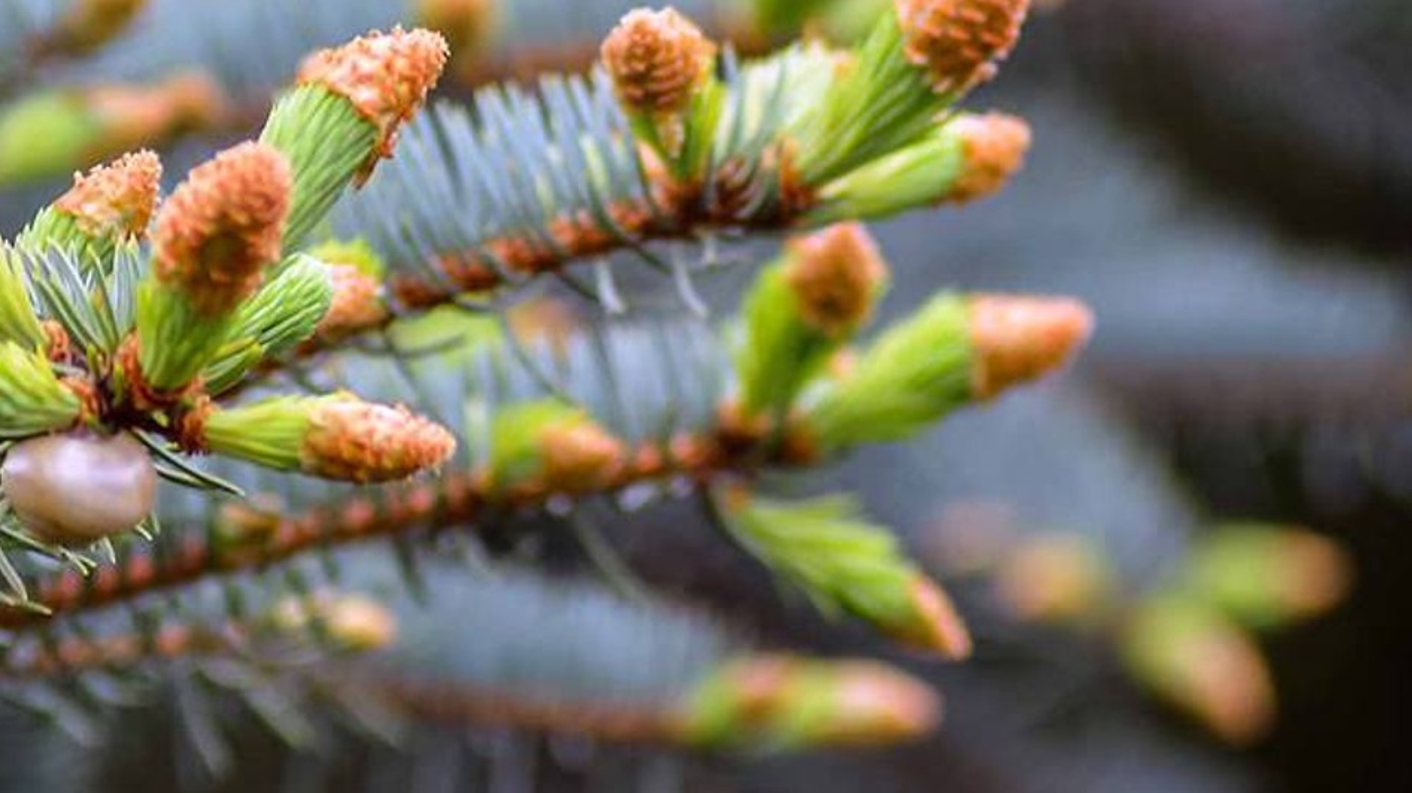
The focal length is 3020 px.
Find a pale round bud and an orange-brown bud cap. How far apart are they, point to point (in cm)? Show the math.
Pale round bud: at (78, 485), depth ~ 21.8 cm
Orange-brown bud cap: at (222, 227), depth ~ 21.0 cm
Difference across the image ~ 2.1 cm
Depth difference = 21.8 - 21.0 = 0.8 cm
Straight-line distance = sqrt(difference across the image**2 + depth difference**2) = sqrt(2.1**2 + 0.8**2) = 2.2 cm
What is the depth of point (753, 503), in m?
0.29
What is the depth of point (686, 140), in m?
0.25
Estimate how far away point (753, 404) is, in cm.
28.1
